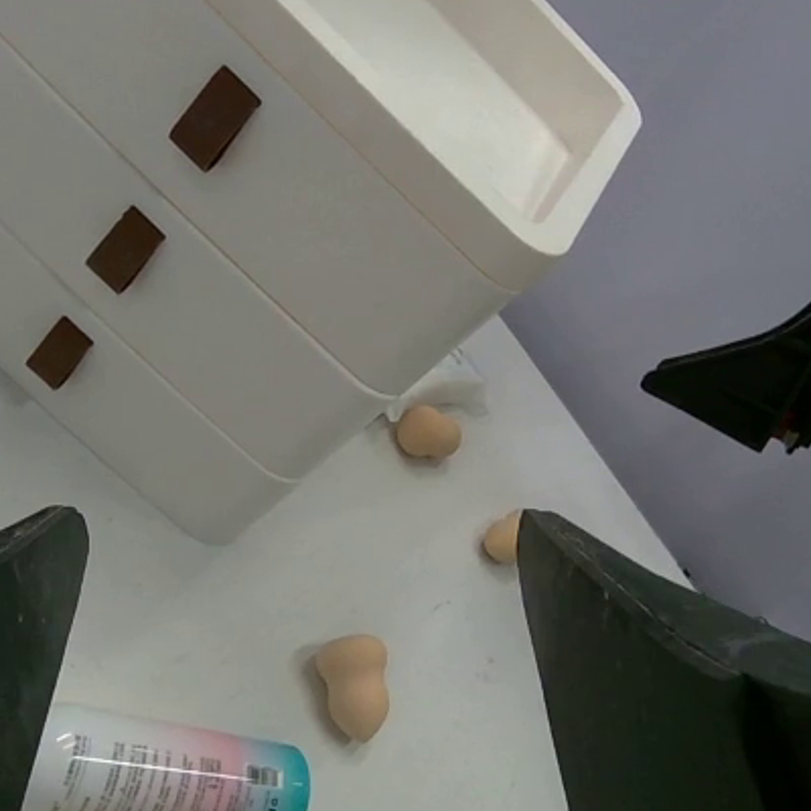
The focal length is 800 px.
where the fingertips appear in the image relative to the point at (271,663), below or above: above
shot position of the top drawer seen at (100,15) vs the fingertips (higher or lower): higher
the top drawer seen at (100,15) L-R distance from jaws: 8.3 centimeters to the left
